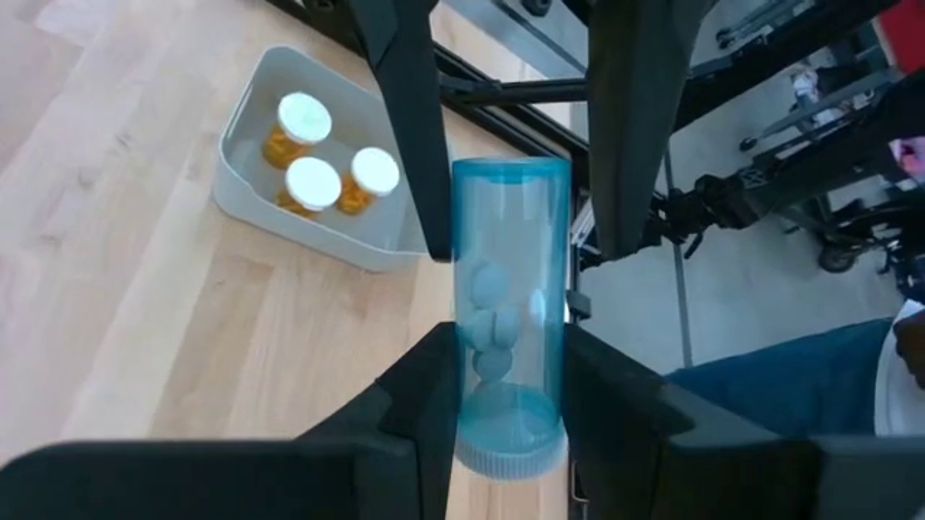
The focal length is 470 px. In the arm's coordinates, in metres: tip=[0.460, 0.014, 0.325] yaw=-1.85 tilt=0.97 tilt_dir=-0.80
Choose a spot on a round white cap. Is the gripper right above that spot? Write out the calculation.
Round white cap: at (312, 179)
Where the gripper would land: (227, 442)
Gap right in the picture ≈ 0.011 m
Gap up in the picture ≈ 0.198 m
Picture right, in the arm's axes = (cos(yaw), sin(yaw)) = (cos(-1.85), sin(-1.85)) = (-0.276, -0.961)
Picture up, in the arm's axes = (-sin(yaw), cos(yaw)) = (0.961, -0.276)
Move = gap right × picture right + gap up × picture up = 0.011 × (-0.276, -0.961) + 0.198 × (0.961, -0.276) = (0.187, -0.065) m
New position = tip + move = (0.460, 0.014) + (0.187, -0.065) = (0.647, -0.051) m
Distance to move = √(0.187² + (-0.065)²) = 0.198 m
Lined up (within 0.02 m)? 0.198 ≥ 0.02, so no
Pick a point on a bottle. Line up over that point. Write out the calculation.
Bottle: at (299, 130)
Where the gripper would land: (227, 442)
Gap right in the picture ≈ -0.007 m (as if seen from straight overhead; perspective puts the point's pixel right of the landing spot)
Gap up in the picture ≈ 0.238 m
Picture right, in the arm's axes = (cos(yaw), sin(yaw)) = (cos(-1.85), sin(-1.85)) = (-0.276, -0.961)
Picture up, in the arm's axes = (-sin(yaw), cos(yaw)) = (0.961, -0.276)
Move = gap right × picture right + gap up × picture up = -0.007 × (-0.276, -0.961) + 0.238 × (0.961, -0.276) = (0.231, -0.059) m
New position = tip + move = (0.460, 0.014) + (0.231, -0.059) = (0.691, -0.045) m
Distance to move = √(0.231² + (-0.059)²) = 0.238 m
Already lined up (within 0.02 m)? 0.238 ≥ 0.02, so no
